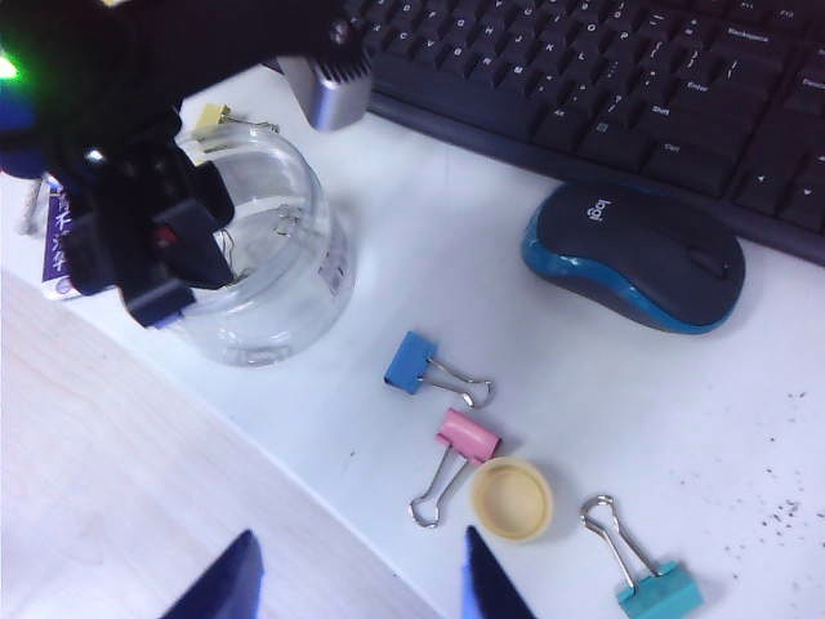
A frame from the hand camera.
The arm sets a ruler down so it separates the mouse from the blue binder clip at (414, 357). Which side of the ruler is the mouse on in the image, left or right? right
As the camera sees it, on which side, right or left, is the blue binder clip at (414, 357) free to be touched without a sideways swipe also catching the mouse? left
